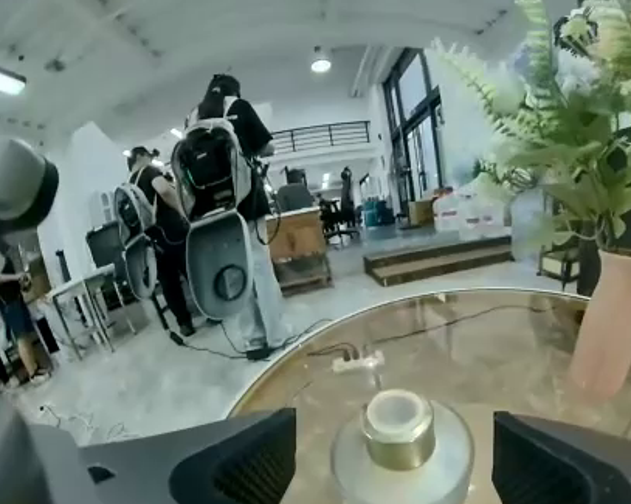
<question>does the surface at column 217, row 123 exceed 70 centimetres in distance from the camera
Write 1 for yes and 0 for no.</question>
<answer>1</answer>
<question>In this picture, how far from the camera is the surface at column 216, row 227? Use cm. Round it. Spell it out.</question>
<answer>One hundred five centimetres.</answer>
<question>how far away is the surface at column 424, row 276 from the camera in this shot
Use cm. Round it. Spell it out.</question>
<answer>One hundred eighty-four centimetres.</answer>
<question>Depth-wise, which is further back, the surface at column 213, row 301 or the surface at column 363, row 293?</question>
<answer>The surface at column 363, row 293.</answer>
